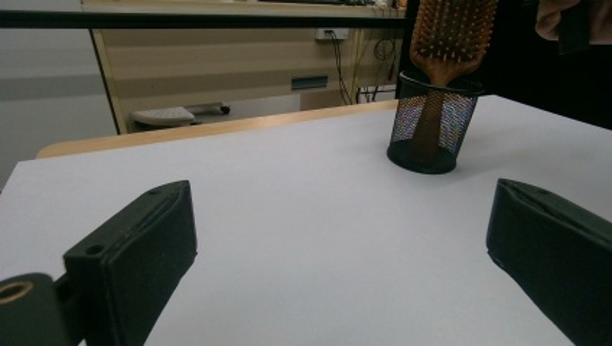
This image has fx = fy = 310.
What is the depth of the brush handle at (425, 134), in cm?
34.0
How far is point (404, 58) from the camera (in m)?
1.532
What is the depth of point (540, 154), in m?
0.414
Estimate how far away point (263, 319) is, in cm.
18.9
